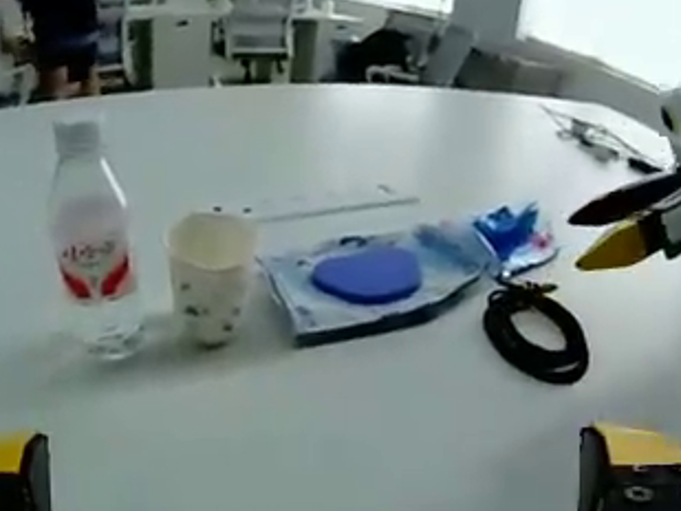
I'm curious, is the paper cup wider than 0.1 meters?
no
Left or right: which way does the blue packet travel to reach the paper cup in this shot?
left
Is the paper cup closer to the camera or farther from it than the blue packet?
closer
